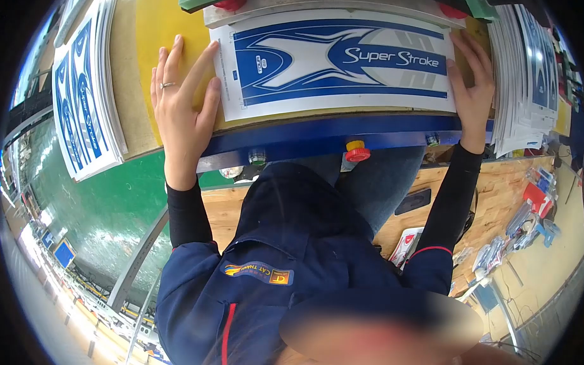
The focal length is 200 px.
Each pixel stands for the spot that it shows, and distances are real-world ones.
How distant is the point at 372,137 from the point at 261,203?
0.267 meters

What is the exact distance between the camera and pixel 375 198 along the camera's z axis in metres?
0.468

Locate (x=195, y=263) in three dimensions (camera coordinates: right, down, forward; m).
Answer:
(-0.123, 0.103, 0.211)

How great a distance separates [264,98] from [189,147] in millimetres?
105

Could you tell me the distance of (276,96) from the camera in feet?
0.669

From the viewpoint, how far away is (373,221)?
1.546 ft

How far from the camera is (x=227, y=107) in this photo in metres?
0.208

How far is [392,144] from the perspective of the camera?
31.3cm

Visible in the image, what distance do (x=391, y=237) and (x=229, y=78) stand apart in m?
0.775

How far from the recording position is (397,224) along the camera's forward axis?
665 millimetres

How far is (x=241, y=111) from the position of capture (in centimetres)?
21.2

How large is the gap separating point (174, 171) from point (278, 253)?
0.171 metres

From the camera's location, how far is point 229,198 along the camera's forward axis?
60.9 centimetres

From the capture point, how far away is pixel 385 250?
0.740m

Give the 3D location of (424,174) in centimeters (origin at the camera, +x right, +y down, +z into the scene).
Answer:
(45.4, -2.8, 55.9)

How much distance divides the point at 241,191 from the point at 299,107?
1.429ft

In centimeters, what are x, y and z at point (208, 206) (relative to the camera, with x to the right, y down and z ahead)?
(-28.9, 8.2, 62.9)

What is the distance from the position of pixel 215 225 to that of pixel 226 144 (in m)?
0.480
